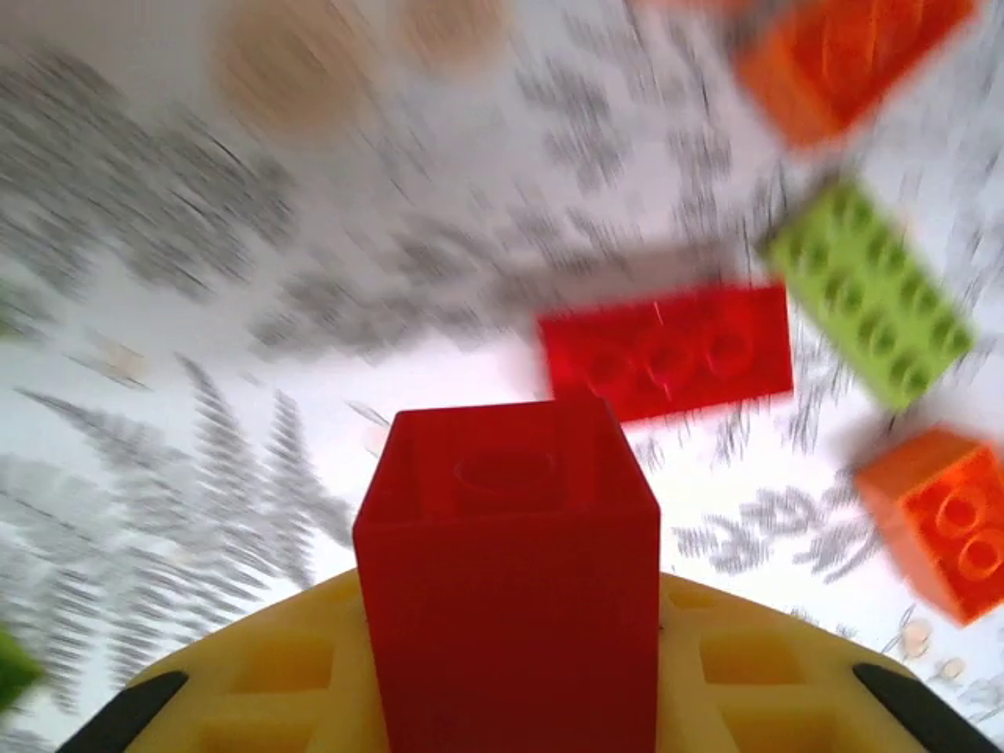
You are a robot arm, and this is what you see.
From which side of the photo should a sideways-moving cover start so that the flat red lego at <667, 349> stays visible longer than the orange lego at <940, 516>, left or right?

Right

Would cropping away the left half of the photo leave the green lego at <871, 291> in it?

Yes

Sweeping upward from the bottom border of the picture, would the flat red lego at <667, 349> be reached after the orange lego at <940, 516>?

Yes

Going sideways from the right border of the picture to the flat red lego at <667, 349>, would the path cross the green lego at <871, 291>'s horizontal position?

Yes

